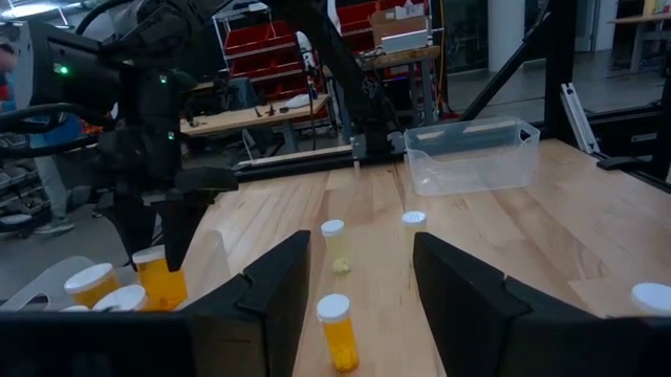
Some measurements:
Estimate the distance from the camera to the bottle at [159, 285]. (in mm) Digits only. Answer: 334
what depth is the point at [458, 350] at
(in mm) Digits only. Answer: 79
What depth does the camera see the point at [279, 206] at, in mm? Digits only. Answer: 623
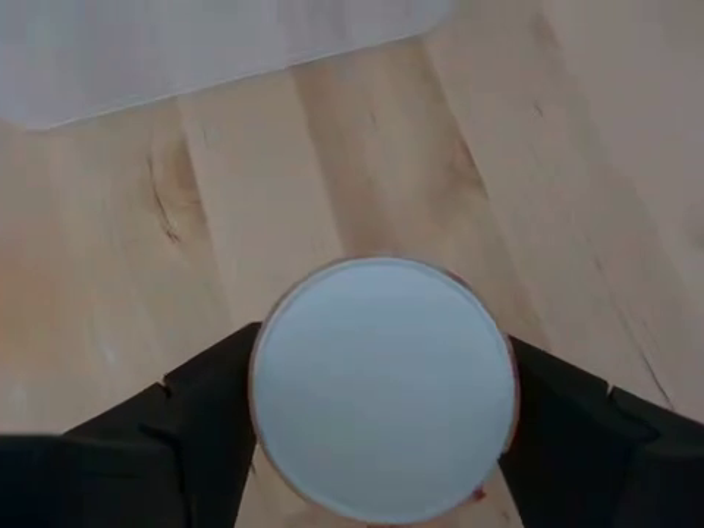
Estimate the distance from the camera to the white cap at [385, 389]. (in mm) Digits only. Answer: 80
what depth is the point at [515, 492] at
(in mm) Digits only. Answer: 89
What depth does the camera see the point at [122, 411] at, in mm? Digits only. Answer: 64
